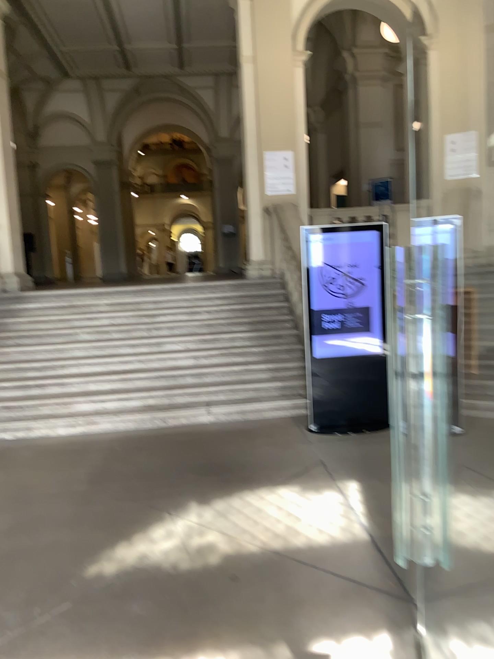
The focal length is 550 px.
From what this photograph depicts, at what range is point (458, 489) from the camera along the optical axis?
3.56 metres

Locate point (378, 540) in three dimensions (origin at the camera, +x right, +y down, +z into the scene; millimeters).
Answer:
(705, 1163, 2930)

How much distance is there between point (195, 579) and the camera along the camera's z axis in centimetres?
268

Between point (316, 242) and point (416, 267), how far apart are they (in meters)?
3.03

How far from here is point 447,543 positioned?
2729mm

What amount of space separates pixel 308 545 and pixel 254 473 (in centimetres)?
111

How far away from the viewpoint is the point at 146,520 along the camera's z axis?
3350 mm

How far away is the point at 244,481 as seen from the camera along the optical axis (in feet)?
12.7

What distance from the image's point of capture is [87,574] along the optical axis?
2764 mm

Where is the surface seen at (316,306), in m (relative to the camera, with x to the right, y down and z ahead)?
(0.63, -0.14, 4.93)

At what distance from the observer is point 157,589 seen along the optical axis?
2.60 m

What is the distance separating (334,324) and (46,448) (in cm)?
276

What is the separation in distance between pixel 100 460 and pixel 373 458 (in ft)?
7.10

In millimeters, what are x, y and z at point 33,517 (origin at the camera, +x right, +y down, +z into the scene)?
(-1346, 1236, 3482)

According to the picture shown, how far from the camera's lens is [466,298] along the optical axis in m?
4.57

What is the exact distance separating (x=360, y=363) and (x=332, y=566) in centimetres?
238

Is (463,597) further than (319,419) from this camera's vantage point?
No

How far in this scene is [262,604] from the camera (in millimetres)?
2436

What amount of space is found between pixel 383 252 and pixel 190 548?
3057mm
